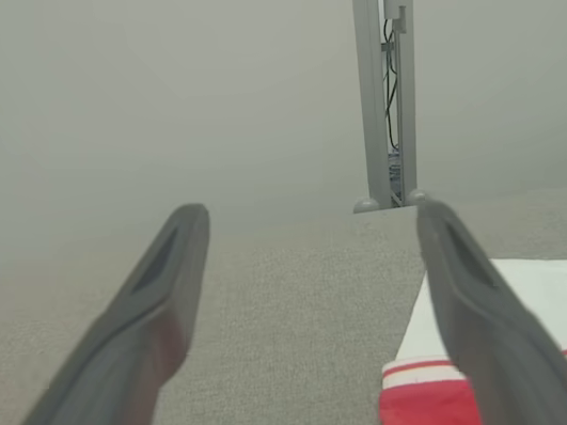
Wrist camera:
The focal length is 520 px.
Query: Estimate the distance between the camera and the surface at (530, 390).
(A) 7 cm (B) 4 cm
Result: (A)
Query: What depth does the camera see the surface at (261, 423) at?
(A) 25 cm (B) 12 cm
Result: (A)
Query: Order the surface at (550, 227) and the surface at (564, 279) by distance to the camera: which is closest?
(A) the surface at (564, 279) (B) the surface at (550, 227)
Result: (A)
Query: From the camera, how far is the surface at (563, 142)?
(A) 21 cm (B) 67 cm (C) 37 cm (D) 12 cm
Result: (B)
